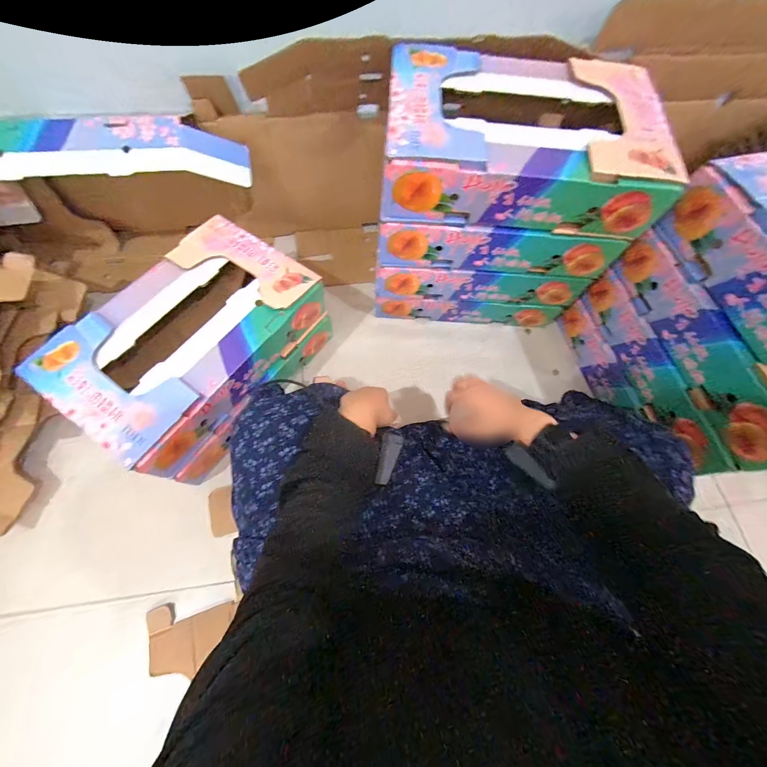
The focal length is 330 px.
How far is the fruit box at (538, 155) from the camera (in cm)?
50.9
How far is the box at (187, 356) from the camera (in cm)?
56.6
